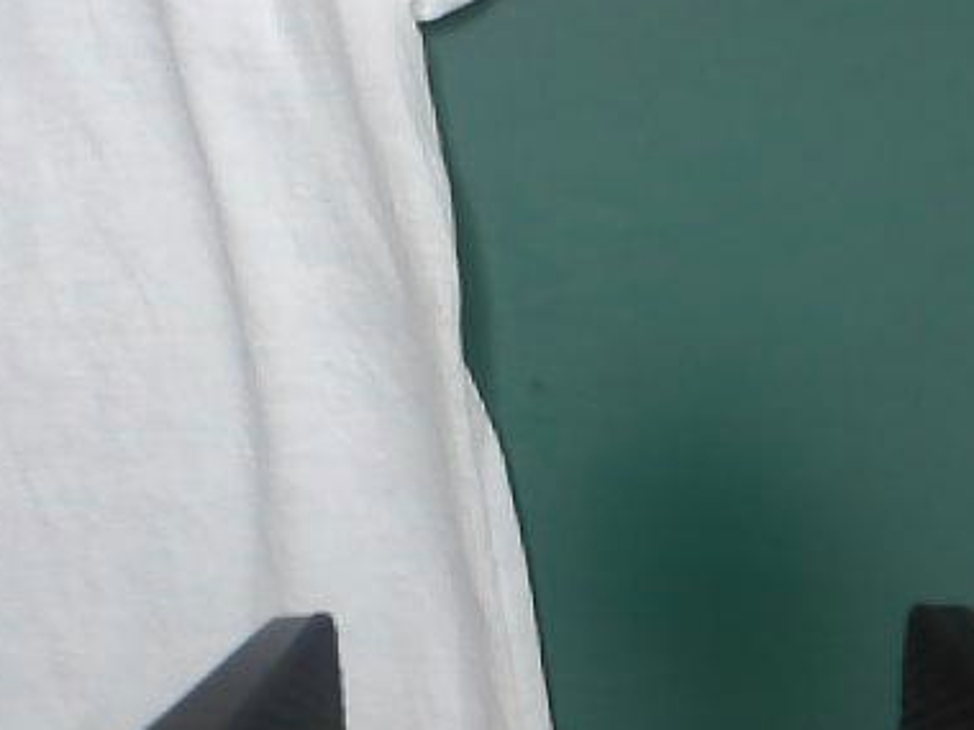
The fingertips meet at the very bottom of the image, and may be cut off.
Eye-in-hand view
Question: If the gripper were to line up with the T-shirt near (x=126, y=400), would it shift left or right? Return JSON.
Answer: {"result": "left"}

Question: how far forward along the approach axis is the T-shirt relative to the finger tips
In inches, please. Return JSON.
Answer: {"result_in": 7.2}

